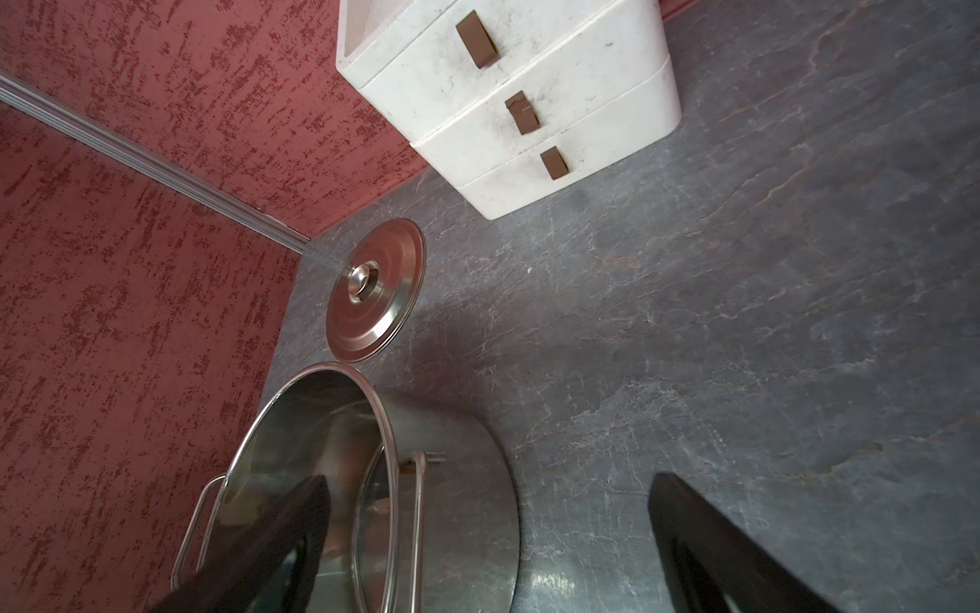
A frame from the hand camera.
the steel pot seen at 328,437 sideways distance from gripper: 18 cm to the left
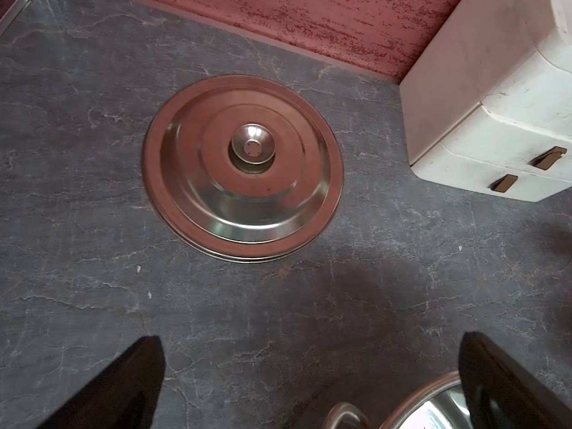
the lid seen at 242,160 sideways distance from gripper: 9 cm to the left
